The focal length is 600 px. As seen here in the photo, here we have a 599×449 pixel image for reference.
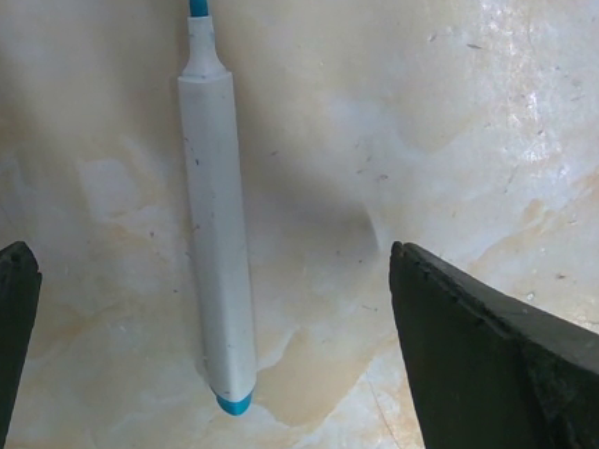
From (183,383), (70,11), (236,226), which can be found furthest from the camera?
(183,383)

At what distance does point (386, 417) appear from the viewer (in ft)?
0.62

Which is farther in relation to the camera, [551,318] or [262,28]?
[262,28]

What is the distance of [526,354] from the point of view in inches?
3.55

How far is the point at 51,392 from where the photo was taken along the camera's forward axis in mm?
167

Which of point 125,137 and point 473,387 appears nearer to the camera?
point 473,387

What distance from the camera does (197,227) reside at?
0.15m

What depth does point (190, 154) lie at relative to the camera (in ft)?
0.46

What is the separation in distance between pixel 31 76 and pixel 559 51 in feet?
0.41

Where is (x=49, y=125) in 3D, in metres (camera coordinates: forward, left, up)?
(0.137, 0.060, 0.024)

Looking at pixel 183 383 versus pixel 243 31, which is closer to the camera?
pixel 243 31

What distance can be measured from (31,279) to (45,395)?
0.158 ft

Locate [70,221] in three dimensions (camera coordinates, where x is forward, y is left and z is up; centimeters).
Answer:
(14.7, 5.9, 0.1)

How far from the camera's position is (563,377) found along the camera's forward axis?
0.268ft

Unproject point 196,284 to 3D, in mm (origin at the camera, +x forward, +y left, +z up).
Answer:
(160, 28, -16)

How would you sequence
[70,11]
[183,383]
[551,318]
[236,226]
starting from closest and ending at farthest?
1. [551,318]
2. [70,11]
3. [236,226]
4. [183,383]

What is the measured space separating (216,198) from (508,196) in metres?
0.08

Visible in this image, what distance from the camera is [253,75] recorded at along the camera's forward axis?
0.14 meters

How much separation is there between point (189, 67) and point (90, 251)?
0.182ft

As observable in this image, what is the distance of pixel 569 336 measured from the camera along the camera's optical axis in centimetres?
9.6

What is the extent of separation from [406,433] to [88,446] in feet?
0.32

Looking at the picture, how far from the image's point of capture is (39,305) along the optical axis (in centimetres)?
15.5

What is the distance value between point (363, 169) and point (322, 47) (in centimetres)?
3.3
